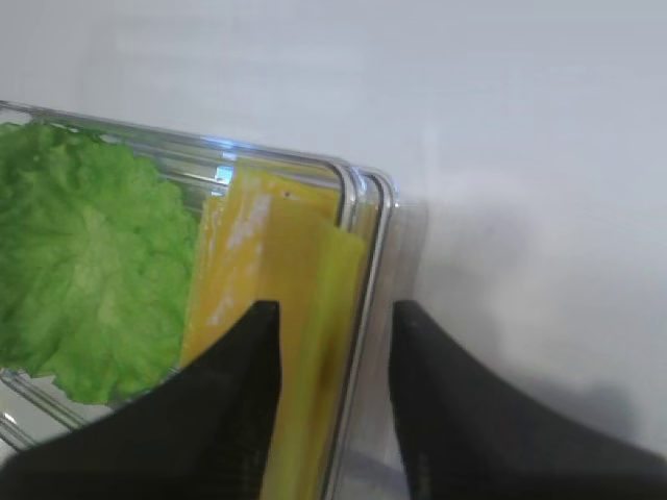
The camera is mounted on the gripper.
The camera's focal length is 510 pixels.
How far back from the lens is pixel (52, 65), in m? 0.320 metres
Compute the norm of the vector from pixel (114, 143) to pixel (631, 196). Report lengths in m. 0.208 metres
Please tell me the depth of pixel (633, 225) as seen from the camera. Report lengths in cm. 16.0 centimetres
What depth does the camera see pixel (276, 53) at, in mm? 231 millimetres
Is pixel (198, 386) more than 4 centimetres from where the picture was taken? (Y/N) Y
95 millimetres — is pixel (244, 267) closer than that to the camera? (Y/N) N
